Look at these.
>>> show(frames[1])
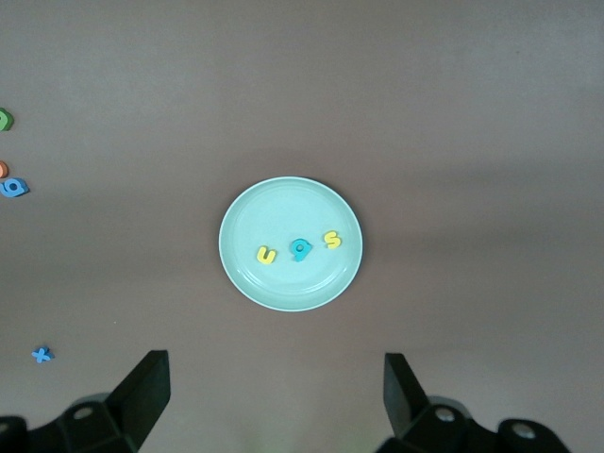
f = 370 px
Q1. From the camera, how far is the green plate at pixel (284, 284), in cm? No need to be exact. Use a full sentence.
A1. Relative to the camera, the green plate at pixel (284, 284) sits at a depth of 55 cm.

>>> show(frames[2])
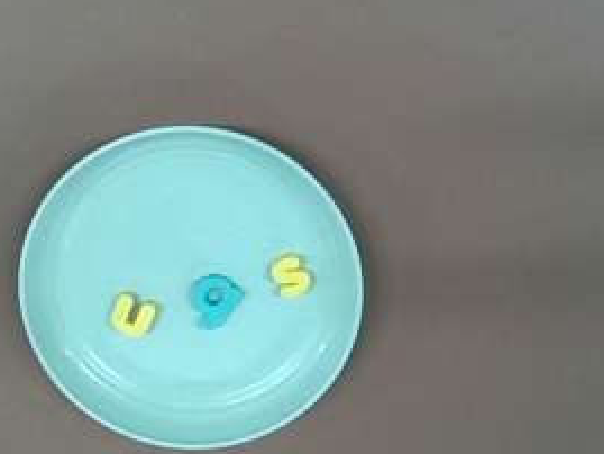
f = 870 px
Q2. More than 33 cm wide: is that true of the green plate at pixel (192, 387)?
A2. No

